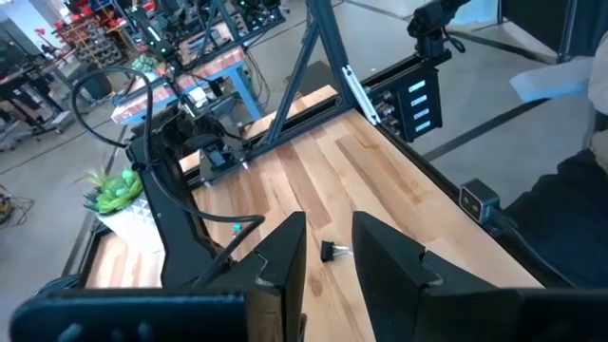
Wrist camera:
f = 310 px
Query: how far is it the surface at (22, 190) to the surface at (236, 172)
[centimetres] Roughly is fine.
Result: 456
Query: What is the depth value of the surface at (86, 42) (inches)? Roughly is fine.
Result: 189
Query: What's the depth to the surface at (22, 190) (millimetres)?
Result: 3821
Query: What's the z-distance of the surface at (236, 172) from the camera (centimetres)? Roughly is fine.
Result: 78
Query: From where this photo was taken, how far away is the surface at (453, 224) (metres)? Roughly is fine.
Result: 0.46
